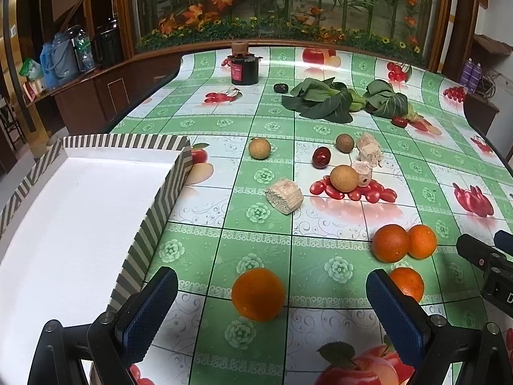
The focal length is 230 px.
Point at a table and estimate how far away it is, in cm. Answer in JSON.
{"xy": [442, 167], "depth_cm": 27.0}
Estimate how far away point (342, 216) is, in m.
0.203
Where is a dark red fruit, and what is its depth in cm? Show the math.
Position in the image: (321, 157)
Edges: (318, 169), (324, 146)
Span in the image = sqrt((324 - 318)^2 + (169 - 146)^2) = 24 px
Actual span ≈ 2.6 cm
Depth = focal length * actual span / span in the image = 230 * 2.6 / 24 = 24.9 cm
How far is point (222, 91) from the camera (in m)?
0.395
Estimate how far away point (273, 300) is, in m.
0.129
